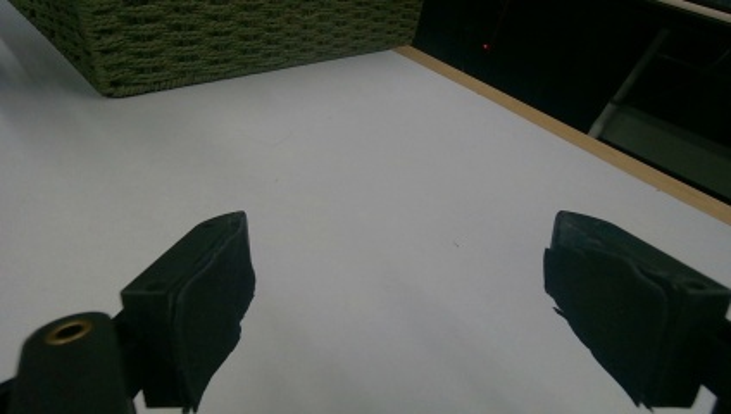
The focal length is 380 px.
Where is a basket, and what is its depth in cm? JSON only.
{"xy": [216, 33], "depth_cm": 30.6}
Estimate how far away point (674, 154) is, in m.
1.420
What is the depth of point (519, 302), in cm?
20.7
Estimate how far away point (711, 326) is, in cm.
6.1
